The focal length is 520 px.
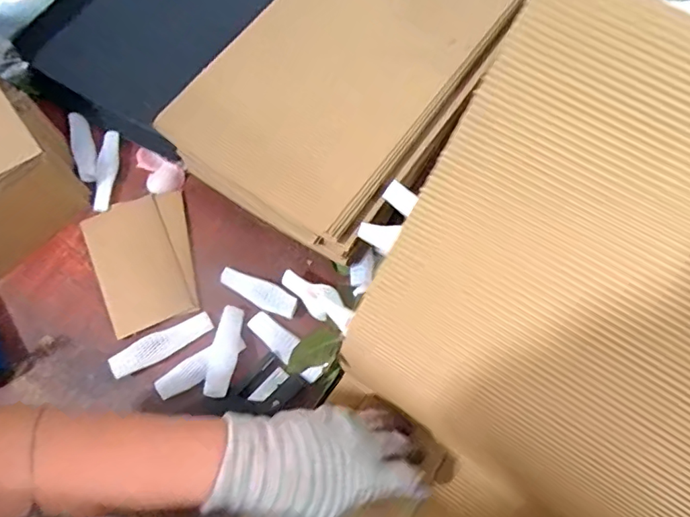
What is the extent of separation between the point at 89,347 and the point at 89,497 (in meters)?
0.244

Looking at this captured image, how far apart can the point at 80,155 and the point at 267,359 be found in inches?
12.10

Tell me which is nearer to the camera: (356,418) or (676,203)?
(676,203)

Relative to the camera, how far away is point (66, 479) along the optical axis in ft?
0.959

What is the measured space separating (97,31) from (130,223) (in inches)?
11.04

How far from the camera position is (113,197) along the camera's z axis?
553mm

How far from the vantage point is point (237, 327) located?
0.506 metres

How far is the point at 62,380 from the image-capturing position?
0.505m

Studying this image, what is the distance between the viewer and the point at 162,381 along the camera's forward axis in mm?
493

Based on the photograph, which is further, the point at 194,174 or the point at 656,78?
the point at 194,174

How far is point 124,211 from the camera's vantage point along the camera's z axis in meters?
0.556

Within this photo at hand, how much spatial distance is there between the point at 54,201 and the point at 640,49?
1.747ft

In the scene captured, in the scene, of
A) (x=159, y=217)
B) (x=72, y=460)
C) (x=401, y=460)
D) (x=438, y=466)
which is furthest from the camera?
(x=159, y=217)

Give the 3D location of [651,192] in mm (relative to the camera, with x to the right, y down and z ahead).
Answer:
(137, -30, 234)

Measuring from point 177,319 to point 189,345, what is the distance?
30 mm

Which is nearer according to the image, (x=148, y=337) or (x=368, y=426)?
(x=368, y=426)

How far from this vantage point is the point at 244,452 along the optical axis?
317 mm

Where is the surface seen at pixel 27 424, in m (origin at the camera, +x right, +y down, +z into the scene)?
(-0.183, 0.096, 0.300)

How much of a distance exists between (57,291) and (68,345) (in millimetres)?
61

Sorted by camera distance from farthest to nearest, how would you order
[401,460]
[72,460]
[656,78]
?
[401,460], [72,460], [656,78]

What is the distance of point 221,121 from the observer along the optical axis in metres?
0.582

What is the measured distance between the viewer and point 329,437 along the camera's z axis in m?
0.344

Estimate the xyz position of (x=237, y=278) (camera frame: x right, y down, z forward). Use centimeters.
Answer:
(-10.8, 2.1, 52.2)
